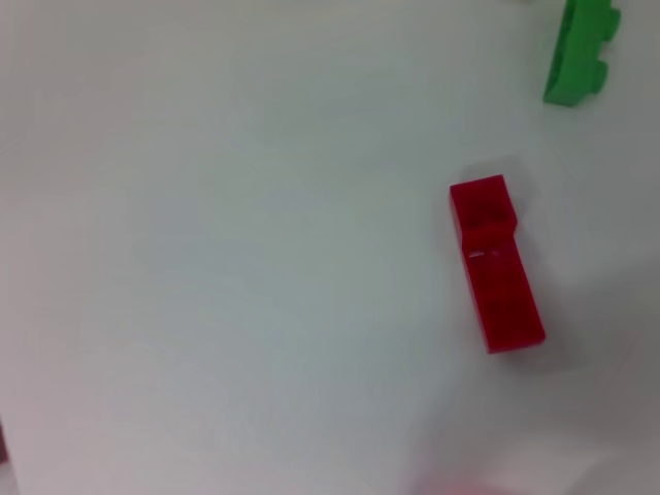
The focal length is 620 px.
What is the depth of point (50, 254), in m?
0.20
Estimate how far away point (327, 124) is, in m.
0.20
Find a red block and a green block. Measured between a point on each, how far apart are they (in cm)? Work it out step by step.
Red block: at (485, 216), depth ≈ 17.9 cm
Green block: at (590, 21), depth ≈ 17.5 cm
Gap across the image ≈ 6.1 cm
Depth gap = 17.9 − 17.5 = 0.4 cm
Distance = √(gap across the image² + depth gap²) = √(6.1² + 0.4²) = 6.1 cm
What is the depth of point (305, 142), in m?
0.20
